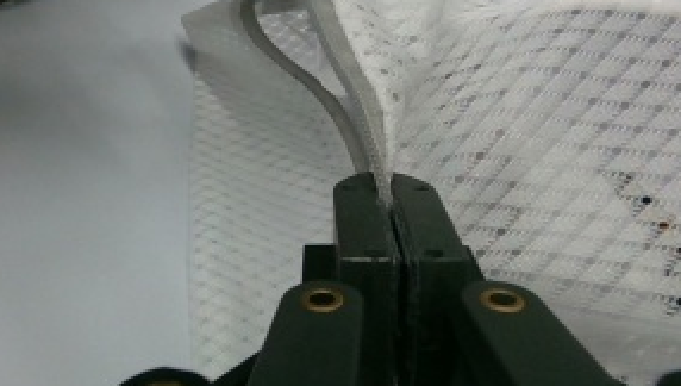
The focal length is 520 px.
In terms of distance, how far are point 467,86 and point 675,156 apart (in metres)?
0.061

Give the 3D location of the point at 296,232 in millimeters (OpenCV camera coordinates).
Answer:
(-17, 15, 199)

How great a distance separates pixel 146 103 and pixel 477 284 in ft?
0.637

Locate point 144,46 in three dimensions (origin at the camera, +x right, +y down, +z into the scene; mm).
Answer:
(-96, -72, 250)

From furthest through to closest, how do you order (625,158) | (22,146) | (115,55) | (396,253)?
(115,55) → (22,146) → (625,158) → (396,253)

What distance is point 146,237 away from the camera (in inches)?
7.45

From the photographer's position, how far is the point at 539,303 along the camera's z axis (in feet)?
0.229

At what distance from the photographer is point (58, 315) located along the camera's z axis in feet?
0.551

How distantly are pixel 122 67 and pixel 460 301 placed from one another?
8.60 inches

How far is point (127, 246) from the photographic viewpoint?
0.185 meters

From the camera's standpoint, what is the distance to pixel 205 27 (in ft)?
0.792

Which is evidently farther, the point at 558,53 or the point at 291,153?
the point at 291,153

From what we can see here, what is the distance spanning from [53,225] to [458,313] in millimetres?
167

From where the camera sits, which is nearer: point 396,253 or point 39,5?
point 396,253

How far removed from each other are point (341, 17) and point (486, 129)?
0.193ft

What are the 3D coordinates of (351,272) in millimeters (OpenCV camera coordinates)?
(2, 12, 80)

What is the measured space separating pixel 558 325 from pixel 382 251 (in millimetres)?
28

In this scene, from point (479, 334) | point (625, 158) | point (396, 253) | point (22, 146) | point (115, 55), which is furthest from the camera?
point (115, 55)

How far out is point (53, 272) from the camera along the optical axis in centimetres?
17.6

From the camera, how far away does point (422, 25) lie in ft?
0.537

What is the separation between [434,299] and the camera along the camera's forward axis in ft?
0.256

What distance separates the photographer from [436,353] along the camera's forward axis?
0.078 meters

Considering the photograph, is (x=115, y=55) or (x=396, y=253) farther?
(x=115, y=55)
